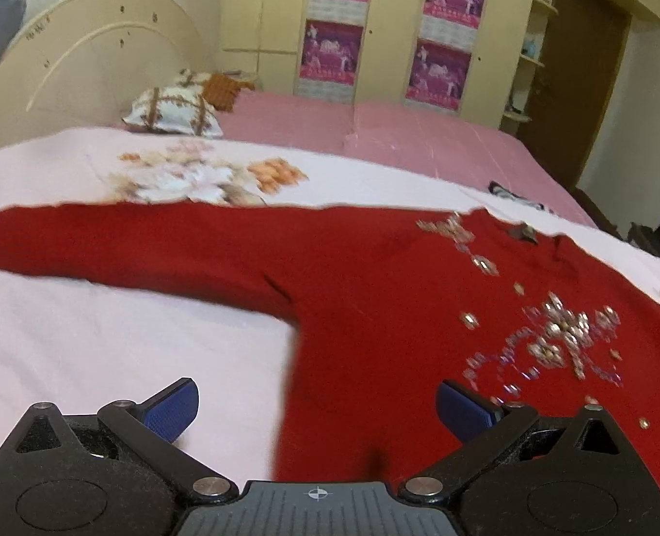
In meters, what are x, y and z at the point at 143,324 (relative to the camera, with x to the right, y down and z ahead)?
(-0.131, 0.038, 0.228)

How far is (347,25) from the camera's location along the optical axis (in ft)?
6.82

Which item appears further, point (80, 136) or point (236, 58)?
point (236, 58)

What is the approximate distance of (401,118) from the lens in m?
1.65

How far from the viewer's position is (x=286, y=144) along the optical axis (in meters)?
1.30

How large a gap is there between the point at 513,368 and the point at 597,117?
3618mm

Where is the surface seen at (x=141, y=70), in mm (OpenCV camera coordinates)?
(-860, -944, 1342)

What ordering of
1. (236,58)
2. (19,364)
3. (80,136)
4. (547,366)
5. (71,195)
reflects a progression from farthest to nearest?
(236,58), (80,136), (71,195), (547,366), (19,364)

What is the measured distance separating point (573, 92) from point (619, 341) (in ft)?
10.84

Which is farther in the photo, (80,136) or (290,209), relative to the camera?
(80,136)

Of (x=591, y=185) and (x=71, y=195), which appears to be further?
(x=591, y=185)

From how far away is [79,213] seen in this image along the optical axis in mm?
300

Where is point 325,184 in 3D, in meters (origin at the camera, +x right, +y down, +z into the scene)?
(-0.005, -0.099, 0.424)

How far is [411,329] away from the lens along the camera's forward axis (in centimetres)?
25.7

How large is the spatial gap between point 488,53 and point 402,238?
2502mm

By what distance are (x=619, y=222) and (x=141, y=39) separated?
361.8 centimetres

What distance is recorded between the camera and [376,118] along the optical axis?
5.237 ft

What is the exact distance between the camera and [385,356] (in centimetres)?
23.4

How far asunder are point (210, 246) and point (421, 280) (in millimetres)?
181

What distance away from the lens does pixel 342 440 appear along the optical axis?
18.2 cm

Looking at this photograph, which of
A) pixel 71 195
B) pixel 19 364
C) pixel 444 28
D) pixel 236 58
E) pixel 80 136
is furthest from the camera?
pixel 236 58

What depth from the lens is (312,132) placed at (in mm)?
1448

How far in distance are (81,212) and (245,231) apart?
0.18 meters
